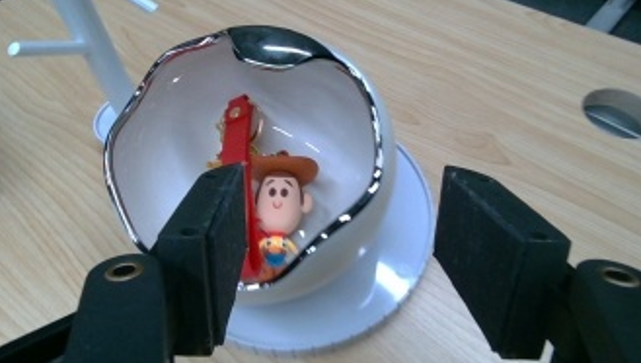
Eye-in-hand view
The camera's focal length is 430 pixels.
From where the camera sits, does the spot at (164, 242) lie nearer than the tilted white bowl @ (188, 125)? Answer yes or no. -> yes
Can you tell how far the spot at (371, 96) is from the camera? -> 18.0 cm
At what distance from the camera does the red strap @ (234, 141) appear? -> 23.7 cm
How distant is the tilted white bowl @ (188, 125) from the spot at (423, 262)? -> 15.5 cm
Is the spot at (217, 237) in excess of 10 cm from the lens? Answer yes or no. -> no
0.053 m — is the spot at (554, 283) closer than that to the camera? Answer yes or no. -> no
